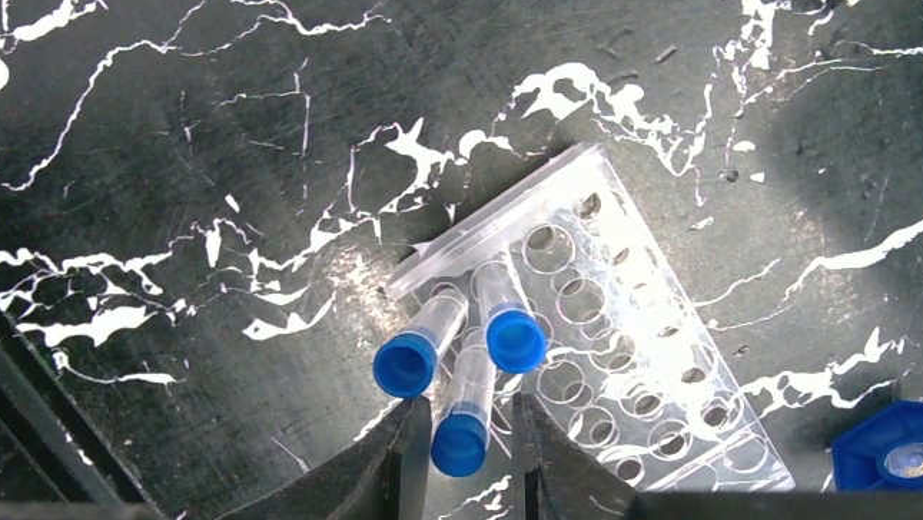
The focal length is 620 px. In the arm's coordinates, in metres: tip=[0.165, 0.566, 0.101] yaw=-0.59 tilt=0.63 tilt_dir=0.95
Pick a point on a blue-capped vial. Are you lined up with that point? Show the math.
Blue-capped vial: at (517, 343)
Where the gripper would land if lowered straight down: (466, 407)
Error right in the picture ≈ 0.012 m
Error up in the picture ≈ 0.018 m
Picture right, in the arm's axes = (cos(yaw), sin(yaw)) = (cos(-0.59), sin(-0.59)) = (0.831, -0.556)
Picture up, in the arm's axes = (-sin(yaw), cos(yaw)) = (0.556, 0.831)
Move = error right * picture right + error up * picture up = 0.012 * (0.831, -0.556) + 0.018 * (0.556, 0.831) = (0.020, 0.008) m
Goal = tip + move = (0.165, 0.566) + (0.020, 0.008) = (0.185, 0.574) m
Distance to move = sqrt(0.020^2 + 0.008^2) = 0.022 m
Lined up (within 0.02 m)? 0.022 >= 0.02, so no
